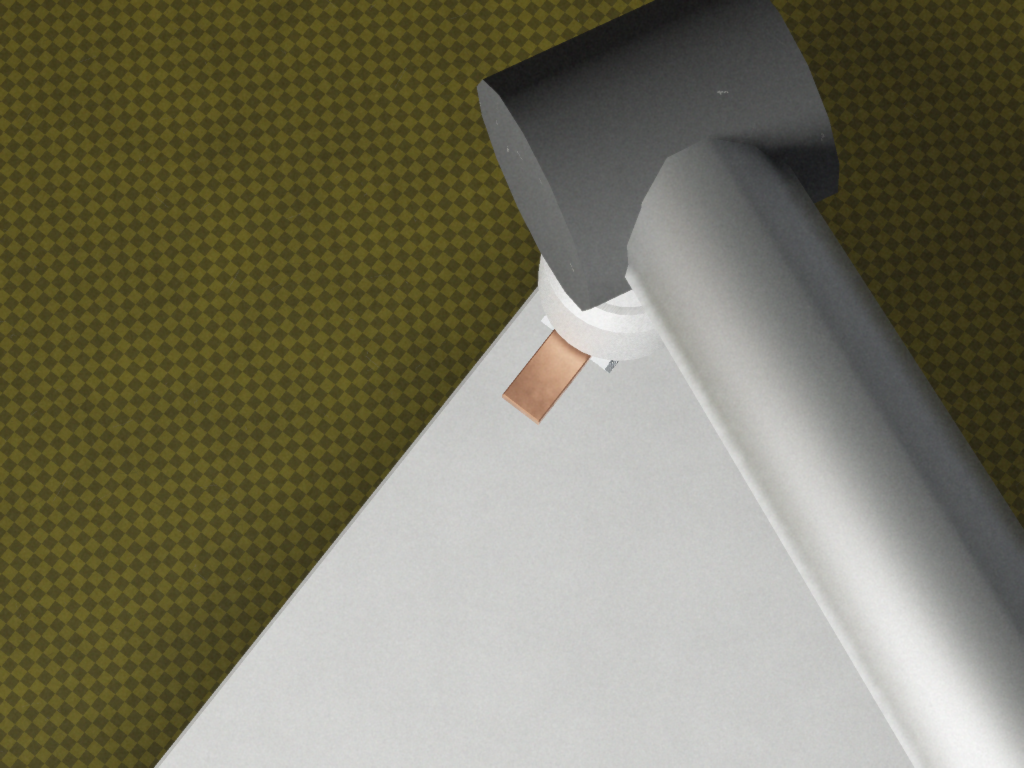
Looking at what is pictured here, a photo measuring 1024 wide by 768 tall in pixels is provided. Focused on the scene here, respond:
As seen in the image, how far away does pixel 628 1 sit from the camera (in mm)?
2221

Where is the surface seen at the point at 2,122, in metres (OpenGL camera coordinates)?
(-0.423, 0.217, -2.188)

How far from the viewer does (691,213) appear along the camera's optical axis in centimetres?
70.2

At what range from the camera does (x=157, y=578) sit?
210.5cm

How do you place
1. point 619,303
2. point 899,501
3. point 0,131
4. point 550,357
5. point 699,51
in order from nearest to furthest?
point 899,501 < point 699,51 < point 619,303 < point 550,357 < point 0,131

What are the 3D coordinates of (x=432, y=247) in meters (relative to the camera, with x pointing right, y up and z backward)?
(-0.065, 0.112, -2.170)

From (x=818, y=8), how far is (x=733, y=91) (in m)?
1.542

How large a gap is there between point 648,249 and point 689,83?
4.6 centimetres

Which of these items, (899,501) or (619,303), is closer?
(899,501)

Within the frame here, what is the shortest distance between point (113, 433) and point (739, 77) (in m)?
1.475

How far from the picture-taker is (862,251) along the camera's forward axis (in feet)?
7.136

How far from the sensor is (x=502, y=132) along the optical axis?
0.740m

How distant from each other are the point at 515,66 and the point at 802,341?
0.118 metres

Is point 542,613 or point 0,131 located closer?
point 542,613

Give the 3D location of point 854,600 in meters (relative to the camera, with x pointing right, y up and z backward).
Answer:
(0.086, -0.054, -0.658)

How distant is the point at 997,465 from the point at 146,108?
75.9 cm

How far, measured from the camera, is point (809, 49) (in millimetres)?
2214

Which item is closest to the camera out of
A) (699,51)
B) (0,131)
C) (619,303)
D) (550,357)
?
(699,51)

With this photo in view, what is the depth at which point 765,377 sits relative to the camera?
68.1 cm

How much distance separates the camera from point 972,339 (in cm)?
216.0

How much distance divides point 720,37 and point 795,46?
0.020 m

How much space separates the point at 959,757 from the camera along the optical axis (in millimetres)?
634
